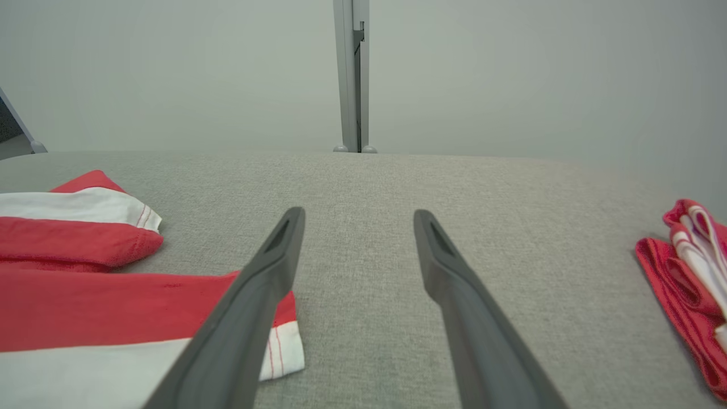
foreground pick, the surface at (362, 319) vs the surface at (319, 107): the surface at (362, 319)
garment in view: true
